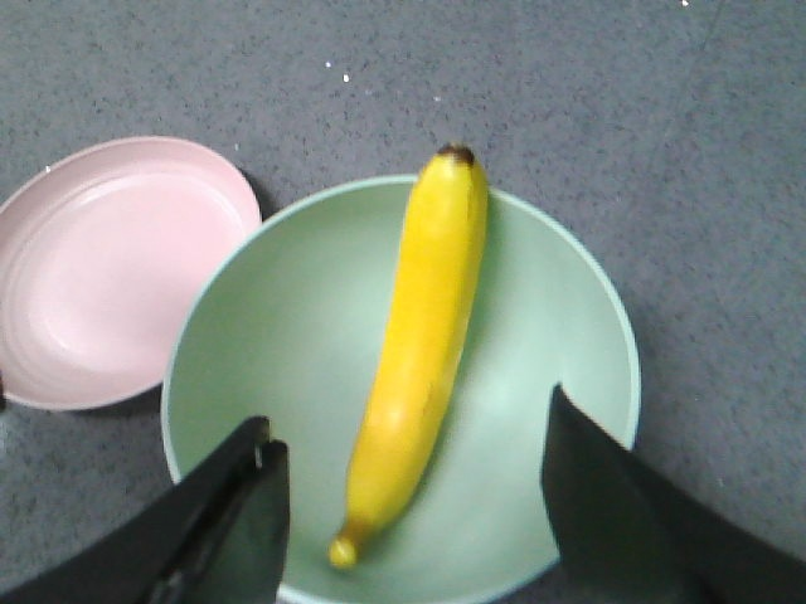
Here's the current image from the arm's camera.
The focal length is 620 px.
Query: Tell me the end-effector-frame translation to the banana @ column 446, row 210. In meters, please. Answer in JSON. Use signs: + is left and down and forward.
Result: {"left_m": -0.016, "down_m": -0.008, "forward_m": 0.166}
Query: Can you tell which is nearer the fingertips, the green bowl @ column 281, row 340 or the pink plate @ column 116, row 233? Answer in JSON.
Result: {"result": "green bowl"}
